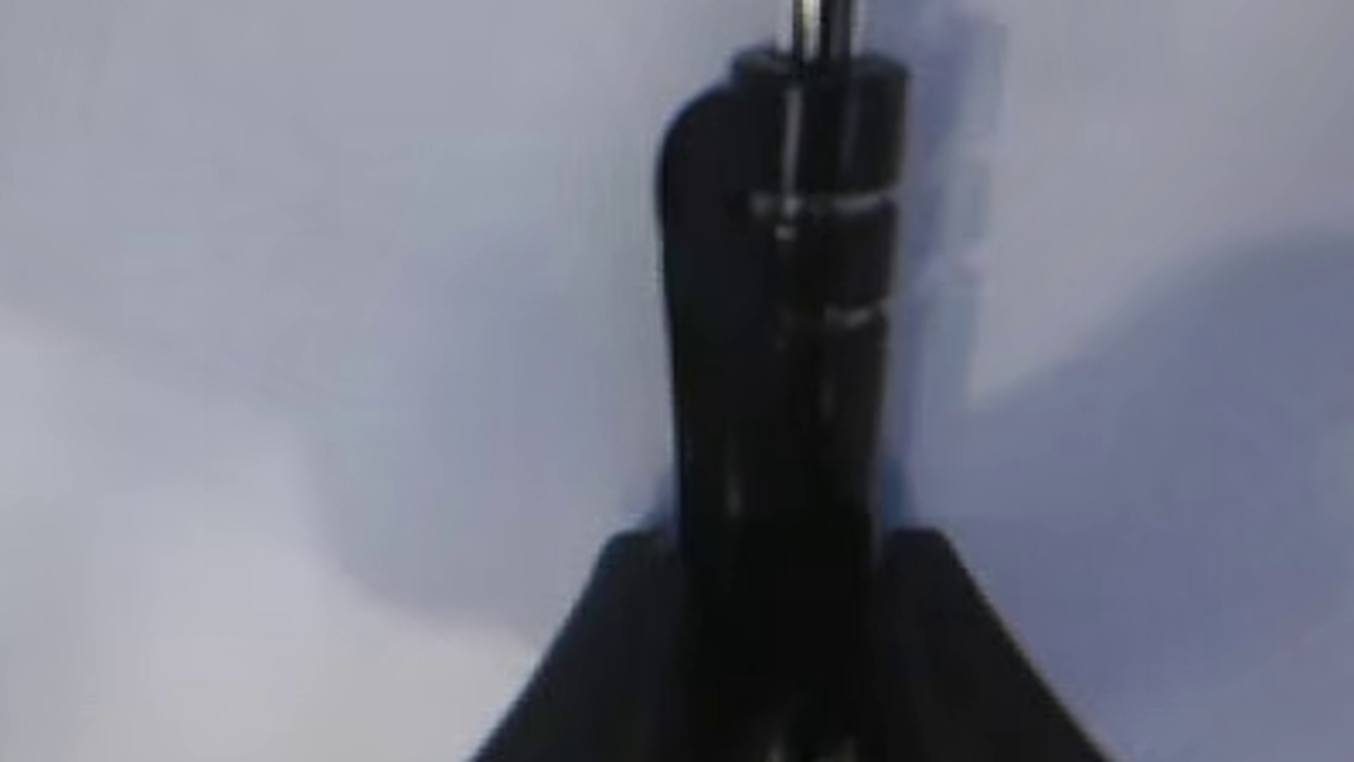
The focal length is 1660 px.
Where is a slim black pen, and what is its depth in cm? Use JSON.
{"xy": [780, 168], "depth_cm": 9.9}
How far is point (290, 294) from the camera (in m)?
0.12
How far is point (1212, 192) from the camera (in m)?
0.11
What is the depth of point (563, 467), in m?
0.12
